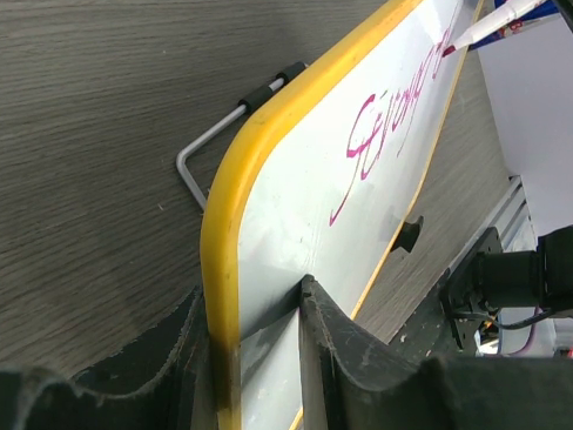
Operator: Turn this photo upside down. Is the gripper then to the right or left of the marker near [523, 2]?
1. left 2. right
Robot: 2
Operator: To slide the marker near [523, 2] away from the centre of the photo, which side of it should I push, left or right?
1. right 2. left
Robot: 2
